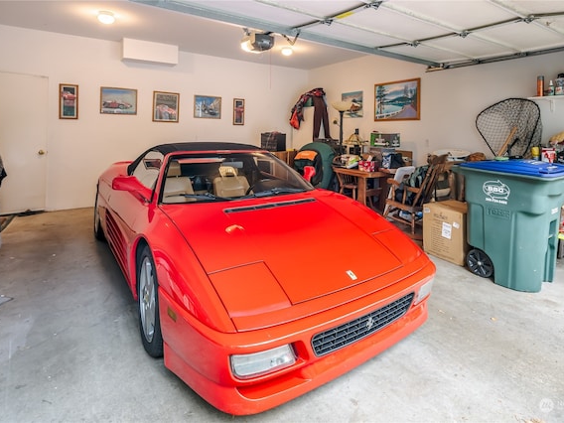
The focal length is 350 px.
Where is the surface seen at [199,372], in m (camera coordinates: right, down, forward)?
(-0.33, 0.64, 1.40)

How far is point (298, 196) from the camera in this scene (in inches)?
92.6

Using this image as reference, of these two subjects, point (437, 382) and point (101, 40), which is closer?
point (437, 382)

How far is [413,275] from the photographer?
5.77ft

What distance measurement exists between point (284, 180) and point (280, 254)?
1064 millimetres

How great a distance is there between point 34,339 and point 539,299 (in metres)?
3.47

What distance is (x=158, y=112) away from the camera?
20.3 ft

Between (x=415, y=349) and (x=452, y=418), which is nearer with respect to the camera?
(x=452, y=418)

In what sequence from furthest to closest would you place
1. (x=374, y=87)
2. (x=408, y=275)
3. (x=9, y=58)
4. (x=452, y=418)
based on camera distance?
(x=374, y=87), (x=9, y=58), (x=408, y=275), (x=452, y=418)

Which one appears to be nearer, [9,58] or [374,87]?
[9,58]

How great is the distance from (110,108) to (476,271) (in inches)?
226

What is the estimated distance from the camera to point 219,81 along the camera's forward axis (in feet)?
21.9

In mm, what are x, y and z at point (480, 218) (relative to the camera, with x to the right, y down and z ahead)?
(1714, 64, 2947)

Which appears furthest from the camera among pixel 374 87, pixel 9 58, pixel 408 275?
pixel 374 87

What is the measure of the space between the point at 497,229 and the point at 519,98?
2.38 meters

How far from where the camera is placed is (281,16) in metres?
2.97

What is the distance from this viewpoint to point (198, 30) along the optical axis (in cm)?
490

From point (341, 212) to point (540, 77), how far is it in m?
3.45

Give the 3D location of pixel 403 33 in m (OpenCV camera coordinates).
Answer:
(1.19, -1.73, 3.35)

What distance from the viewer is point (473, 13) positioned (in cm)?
272

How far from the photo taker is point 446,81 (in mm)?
5029

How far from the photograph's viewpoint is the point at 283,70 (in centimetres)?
739

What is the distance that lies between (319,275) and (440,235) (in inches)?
93.7
